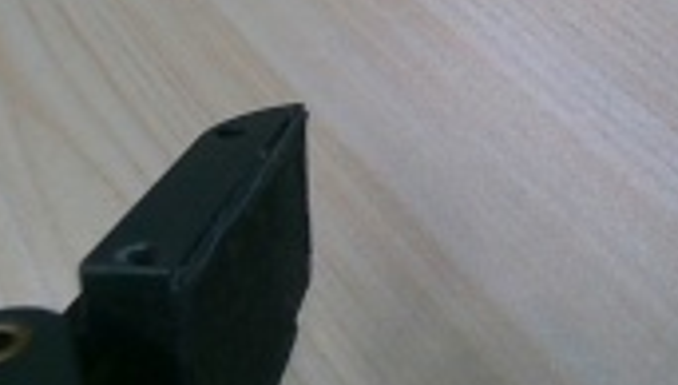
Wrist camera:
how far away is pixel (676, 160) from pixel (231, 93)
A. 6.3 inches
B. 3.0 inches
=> B. 3.0 inches
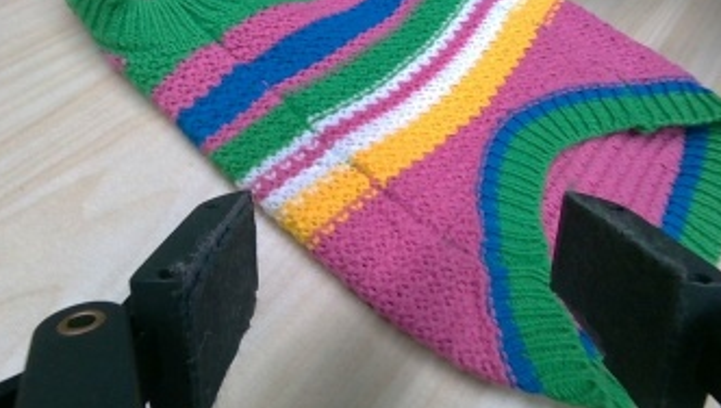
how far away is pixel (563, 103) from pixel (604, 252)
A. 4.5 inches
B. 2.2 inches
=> A. 4.5 inches
